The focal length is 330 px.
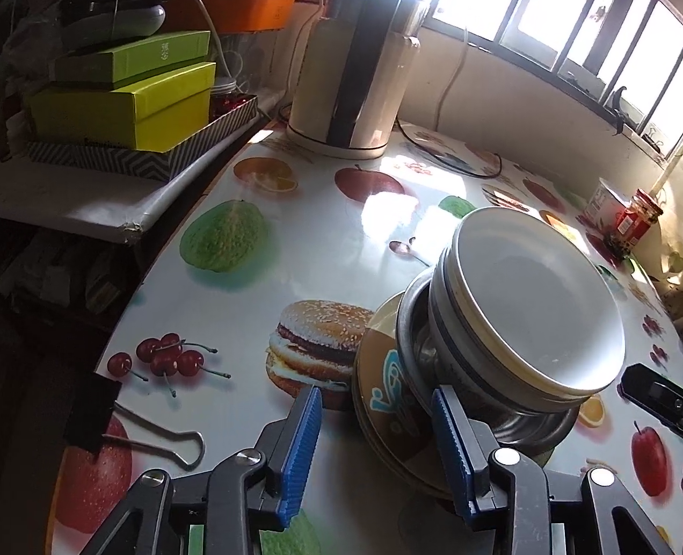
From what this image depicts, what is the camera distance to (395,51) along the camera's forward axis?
0.313 m

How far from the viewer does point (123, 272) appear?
1.583 feet

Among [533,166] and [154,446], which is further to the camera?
[533,166]

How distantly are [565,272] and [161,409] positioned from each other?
10.00 inches

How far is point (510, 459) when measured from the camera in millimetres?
64

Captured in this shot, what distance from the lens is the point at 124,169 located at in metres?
0.309

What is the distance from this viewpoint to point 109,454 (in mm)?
137

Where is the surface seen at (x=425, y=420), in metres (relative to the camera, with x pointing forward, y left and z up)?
(0.170, -0.047, -0.081)

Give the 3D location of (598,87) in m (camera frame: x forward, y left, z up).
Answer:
(0.486, -0.566, 0.462)

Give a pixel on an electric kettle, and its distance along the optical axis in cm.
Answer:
(355, 63), 27.0 cm

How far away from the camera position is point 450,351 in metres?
0.132

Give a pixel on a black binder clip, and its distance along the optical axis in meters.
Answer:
(108,423), 0.149 meters

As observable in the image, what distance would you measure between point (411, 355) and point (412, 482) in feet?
0.226

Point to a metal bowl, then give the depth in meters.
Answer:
(418,337), 0.160 meters

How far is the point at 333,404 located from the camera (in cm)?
19.1

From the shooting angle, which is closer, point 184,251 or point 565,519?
point 565,519

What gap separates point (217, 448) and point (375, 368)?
103 millimetres

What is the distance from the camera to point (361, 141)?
39.7cm

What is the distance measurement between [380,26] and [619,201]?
529mm

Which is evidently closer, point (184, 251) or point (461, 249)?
point (461, 249)
